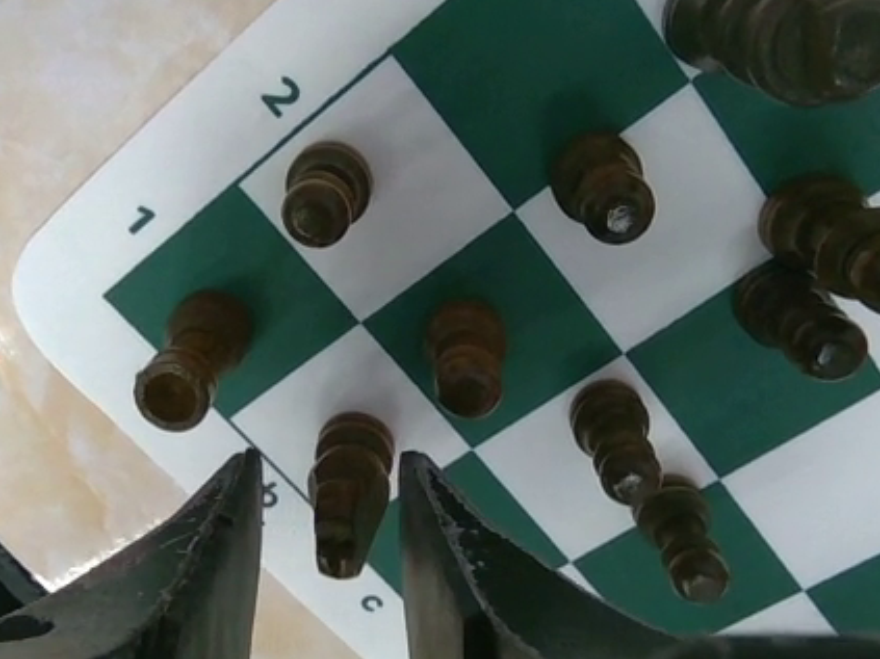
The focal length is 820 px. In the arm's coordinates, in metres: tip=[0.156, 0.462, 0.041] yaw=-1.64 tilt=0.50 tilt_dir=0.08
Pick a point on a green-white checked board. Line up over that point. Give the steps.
Green-white checked board: pixel (479, 28)
Going straight down, the gripper lands at: (335, 445)
Gap right in the picture ≈ 0.024 m
Gap up in the picture ≈ 0.075 m
Picture right, in the arm's axes = (cos(yaw), sin(yaw)) = (cos(-1.64), sin(-1.64)) = (-0.069, -0.998)
Picture up, in the arm's axes = (-sin(yaw), cos(yaw)) = (0.998, -0.069)
Move = gap right × picture right + gap up × picture up = 0.024 × (-0.069, -0.998) + 0.075 × (0.998, -0.069) = (0.073, -0.029) m
Goal = tip + move = (0.156, 0.462) + (0.073, -0.029) = (0.229, 0.433) m
Length of the move = √(0.073² + (-0.029)²) = 0.079 m
Lined up to begin with (within 0.02 m)? 0.079 ≥ 0.02, so no
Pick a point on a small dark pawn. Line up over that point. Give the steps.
Small dark pawn: pixel (789, 314)
Going straight down, the gripper lands at: (335, 445)
Gap right in the picture ≈ 0.078 m
Gap up in the picture ≈ 0.030 m
Picture right, in the arm's axes = (cos(yaw), sin(yaw)) = (cos(-1.64), sin(-1.64)) = (-0.069, -0.998)
Picture up, in the arm's axes = (-sin(yaw), cos(yaw)) = (0.998, -0.069)
Move = gap right × picture right + gap up × picture up = 0.078 × (-0.069, -0.998) + 0.030 × (0.998, -0.069) = (0.025, -0.080) m
Goal = tip + move = (0.156, 0.462) + (0.025, -0.080) = (0.181, 0.382) m
Length of the move = √(0.025² + (-0.080)²) = 0.084 m
Lined up to begin with (within 0.02 m)? 0.084 ≥ 0.02, so no
